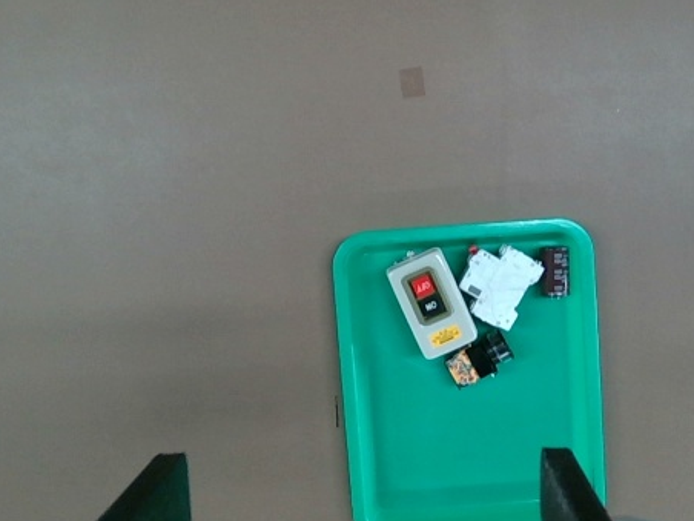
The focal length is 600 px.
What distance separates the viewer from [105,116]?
636mm

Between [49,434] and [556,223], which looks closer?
[556,223]

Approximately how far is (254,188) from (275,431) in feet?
0.855

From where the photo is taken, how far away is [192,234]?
0.641 m

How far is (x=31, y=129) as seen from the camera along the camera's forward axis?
64.5 cm

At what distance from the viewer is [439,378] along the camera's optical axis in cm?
63.0

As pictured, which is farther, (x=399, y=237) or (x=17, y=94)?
(x=17, y=94)

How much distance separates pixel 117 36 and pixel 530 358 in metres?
0.544

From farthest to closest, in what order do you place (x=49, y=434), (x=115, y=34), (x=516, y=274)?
(x=49, y=434) → (x=115, y=34) → (x=516, y=274)

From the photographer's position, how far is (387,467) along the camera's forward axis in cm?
64.7

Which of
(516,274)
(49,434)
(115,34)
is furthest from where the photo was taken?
(49,434)

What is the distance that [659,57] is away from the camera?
22.53 inches

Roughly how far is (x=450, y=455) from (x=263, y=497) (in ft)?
0.685

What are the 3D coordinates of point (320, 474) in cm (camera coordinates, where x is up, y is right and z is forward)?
(-23.1, -2.8, 65.8)

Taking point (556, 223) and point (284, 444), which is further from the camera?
point (284, 444)

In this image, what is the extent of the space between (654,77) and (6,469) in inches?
31.82

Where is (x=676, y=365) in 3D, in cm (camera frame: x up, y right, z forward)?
(-11.2, 35.1, 60.6)

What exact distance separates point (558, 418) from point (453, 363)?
13.6 centimetres

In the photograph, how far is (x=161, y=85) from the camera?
626mm

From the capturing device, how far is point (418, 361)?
24.82 inches

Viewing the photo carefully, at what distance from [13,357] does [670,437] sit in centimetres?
71.3

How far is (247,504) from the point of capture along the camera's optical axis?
67.0 centimetres

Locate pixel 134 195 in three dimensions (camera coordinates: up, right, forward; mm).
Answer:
(68, -221, 643)
